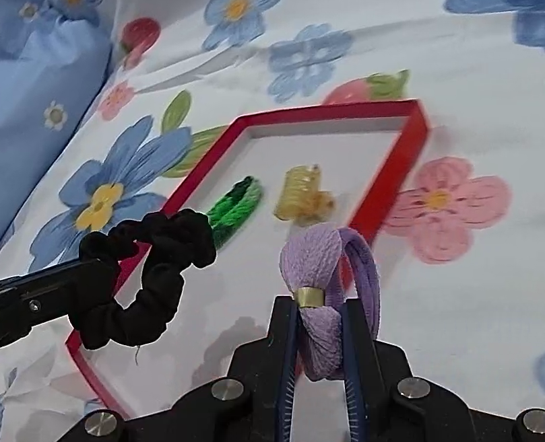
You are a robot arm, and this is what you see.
Need the camera-distance difference: the box at 397,171 minus the scrunchie at 154,278. (in centimeters) Answer in a sentence. Relative to the scrunchie at 154,278, the box at 397,171 is further back by 7.8 cm.
Need the camera-distance difference: the spot at pixel 50,128 minus the spot at pixel 535,297. (in centimeters) Answer in a sentence. Relative to the spot at pixel 535,297, the spot at pixel 50,128 is further back by 47.3 cm.
Need the camera-distance difference: the spot at pixel 219,197 minus the spot at pixel 87,397. (in centimeters) Answer in a sentence. Relative to the spot at pixel 87,397, the spot at pixel 219,197 is further back by 9.1 cm.
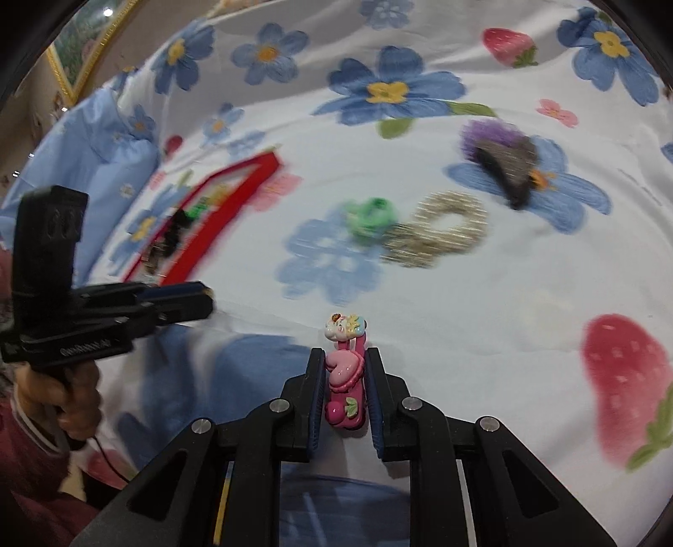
Need the camera-distance difference: the spot at pixel 361,82 minus the pink hair clip at 344,389. (in centimeters) Answer in a sentence. Relative to the pink hair clip at 344,389, the spot at pixel 361,82 is further back by 28.9 cm.
Need the camera-distance difference: the spot at pixel 211,285 minus the spot at pixel 147,378. (in centimeters) Answer in a sentence. Relative to the spot at pixel 147,378, the spot at pixel 211,285 is further back by 6.4 cm.
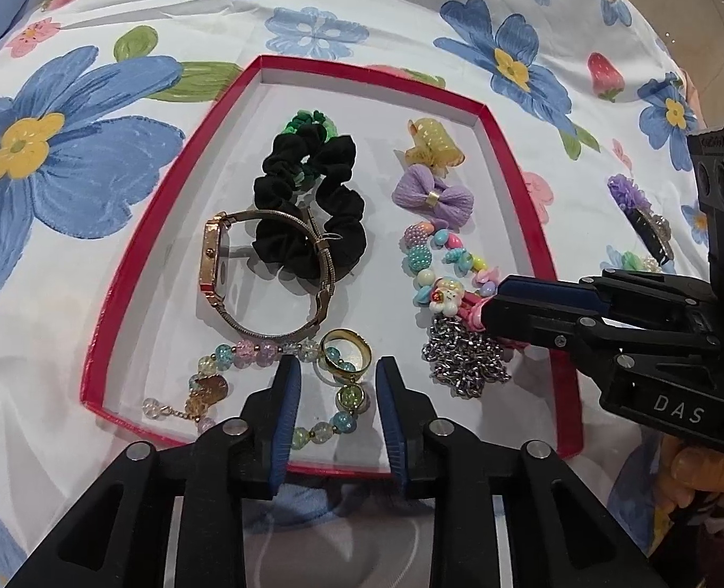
Need the camera-distance difference: the purple bow at 432,194 minus the black scrunchie at 310,204. (in centimeters) Answer in a sentence. Relative to the black scrunchie at 310,204, the purple bow at 432,194 is further back by 2.8 cm.
Need the camera-distance difference: the spot at pixel 321,138 minus the spot at pixel 72,262. (in centimeters) Answer in a sentence. Relative to the spot at pixel 72,262, the spot at pixel 321,138 is further back by 5.1 cm.
